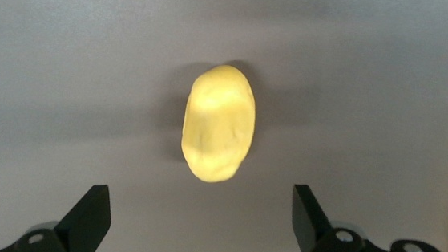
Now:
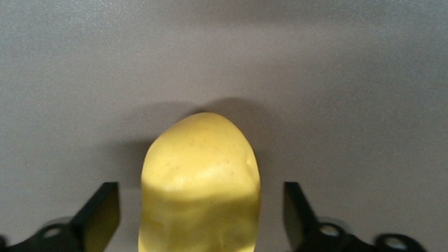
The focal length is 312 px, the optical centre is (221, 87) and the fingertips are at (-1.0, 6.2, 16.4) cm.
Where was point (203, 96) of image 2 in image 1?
[219, 59]
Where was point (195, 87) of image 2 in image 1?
[214, 53]
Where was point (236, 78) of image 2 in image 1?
[242, 49]
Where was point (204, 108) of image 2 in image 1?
[221, 64]
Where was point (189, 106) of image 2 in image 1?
[211, 64]
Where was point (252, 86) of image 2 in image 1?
[251, 54]
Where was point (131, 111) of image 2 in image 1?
[171, 69]
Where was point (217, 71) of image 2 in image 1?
[230, 44]
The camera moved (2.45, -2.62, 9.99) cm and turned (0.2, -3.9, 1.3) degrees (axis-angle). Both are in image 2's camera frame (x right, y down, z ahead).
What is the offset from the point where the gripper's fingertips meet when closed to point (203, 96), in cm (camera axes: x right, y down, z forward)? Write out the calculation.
In image 1: (219, 59)
Lens distortion: small
Corrected for the turn = (219, 59) rotated by (-0.2, 3.9, -1.3) degrees = (240, 60)
Shift in x = 240 - 203 = 37 px
Pixels from centre = 240 - 221 = 19 px
Depth = (focal length * move right - pixels from centre * move ahead) / shift = (312 * 2.45 - 19 * 9.99) / 37 = (764.4 - 189.81) / 37 = 574.59 / 37 = 15.5 cm
Right of the camera = (x - centre x) * depth / focal length = (203 - 221) * 15.5 / 312 = -0.9 cm
Down from the camera = (y - centre y) * depth / focal length = (96 - 87) * 15.5 / 312 = 0.4 cm
From the fingertips = (right, down, depth) - fingertips = (-0.9, 0.4, 15.5) - (-1.0, 6.2, 16.4) = (0.1, -5.8, -0.9) cm
Is that point where the fingertips would close? no
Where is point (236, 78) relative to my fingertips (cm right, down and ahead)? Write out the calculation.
In image 1: (242, 49)
Lens distortion: small
Corrected for the turn = (242, 49) rotated by (-0.2, 3.9, -1.3) degrees = (263, 49)
Shift in y = 49 - 78 = -29 px
Pixels from centre = 49 - 87 = -38 px
Depth = (focal length * move down - pixels from centre * move ahead) / shift = (312 * (-2.62) - (-38) * 9.99) / (-29) = (-817.44 - (-379.62)) / (-29) = -437.82 / (-29) = 15.1 cm
Right of the camera = (x - centre x) * depth / focal length = (236 - 221) * 15.1 / 312 = 0.7 cm
Down from the camera = (y - centre y) * depth / focal length = (78 - 87) * 15.1 / 312 = -0.4 cm
From the fingertips = (right, down, depth) - fingertips = (0.7, -0.4, 15.1) - (-1.0, 6.2, 16.4) = (1.7, -6.6, -1.3) cm
Is that point where the fingertips would close? no
